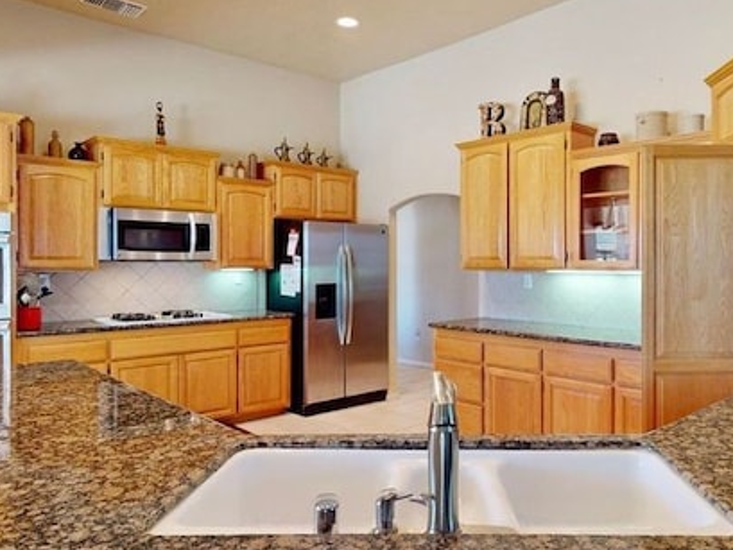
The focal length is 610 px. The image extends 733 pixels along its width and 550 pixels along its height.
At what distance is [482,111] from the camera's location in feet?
14.9

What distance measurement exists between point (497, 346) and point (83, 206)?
10.1ft

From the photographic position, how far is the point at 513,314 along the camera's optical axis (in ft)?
15.3

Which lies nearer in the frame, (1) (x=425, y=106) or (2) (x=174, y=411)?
(2) (x=174, y=411)

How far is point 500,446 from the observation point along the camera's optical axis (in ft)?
4.70

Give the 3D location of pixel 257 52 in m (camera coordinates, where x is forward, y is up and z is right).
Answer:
(5.54, 1.98, -0.95)

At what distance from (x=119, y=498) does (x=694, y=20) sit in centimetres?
388

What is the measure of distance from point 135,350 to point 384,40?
3.09 metres

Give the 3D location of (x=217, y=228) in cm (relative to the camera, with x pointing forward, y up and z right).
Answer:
(519, 39, -120)

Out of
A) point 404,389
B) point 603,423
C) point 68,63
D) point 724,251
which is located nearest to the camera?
point 724,251

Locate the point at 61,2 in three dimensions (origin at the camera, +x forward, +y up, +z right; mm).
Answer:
(4629, 1953, -2151)

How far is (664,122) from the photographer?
11.5 ft

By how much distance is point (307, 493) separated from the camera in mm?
1473

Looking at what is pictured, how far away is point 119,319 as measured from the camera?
16.0 feet

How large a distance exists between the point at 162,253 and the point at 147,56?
65.2 inches

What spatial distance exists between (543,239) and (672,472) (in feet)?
9.41

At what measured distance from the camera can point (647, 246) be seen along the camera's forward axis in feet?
8.21

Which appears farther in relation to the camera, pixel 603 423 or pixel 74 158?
pixel 74 158

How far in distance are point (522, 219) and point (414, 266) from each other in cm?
407

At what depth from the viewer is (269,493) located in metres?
1.46

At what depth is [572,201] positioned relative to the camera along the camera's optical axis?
381 centimetres

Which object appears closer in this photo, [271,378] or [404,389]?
[271,378]

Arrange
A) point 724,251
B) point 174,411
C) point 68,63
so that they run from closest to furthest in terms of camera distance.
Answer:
point 174,411, point 724,251, point 68,63
